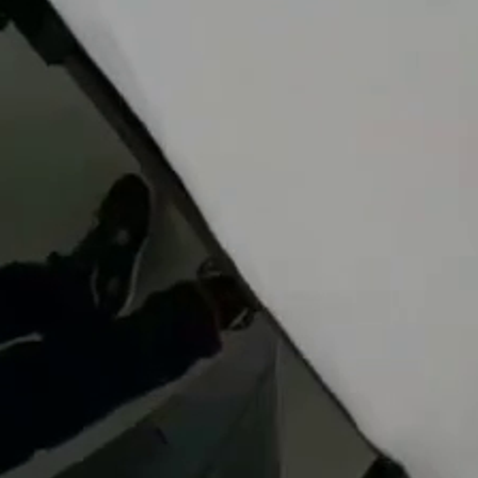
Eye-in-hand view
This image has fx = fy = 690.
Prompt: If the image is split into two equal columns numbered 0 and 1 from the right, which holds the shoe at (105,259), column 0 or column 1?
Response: column 1

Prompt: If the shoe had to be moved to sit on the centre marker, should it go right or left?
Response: right

